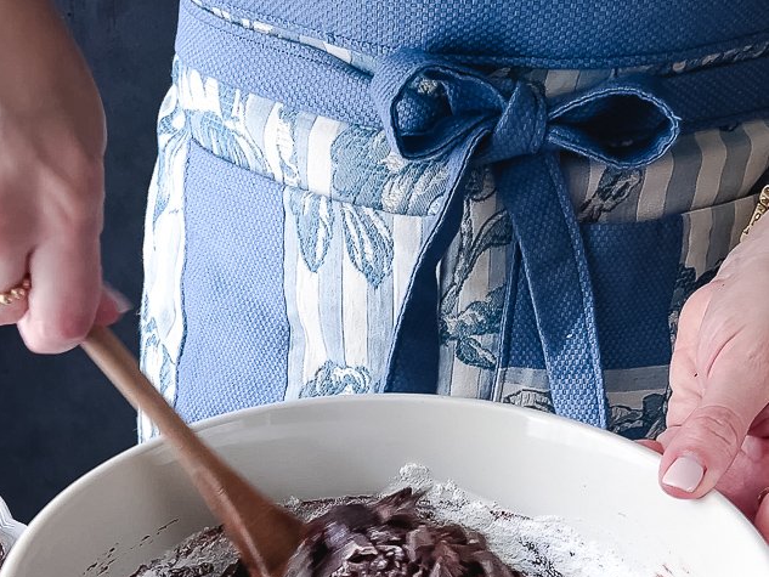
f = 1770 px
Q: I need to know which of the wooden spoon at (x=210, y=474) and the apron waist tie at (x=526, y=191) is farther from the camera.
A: apron waist tie
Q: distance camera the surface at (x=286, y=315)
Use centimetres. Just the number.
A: 75
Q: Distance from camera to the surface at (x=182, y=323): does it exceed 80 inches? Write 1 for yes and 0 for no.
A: 0
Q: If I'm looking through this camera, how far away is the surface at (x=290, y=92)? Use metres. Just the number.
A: 0.70
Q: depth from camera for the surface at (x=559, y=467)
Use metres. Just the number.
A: 0.62
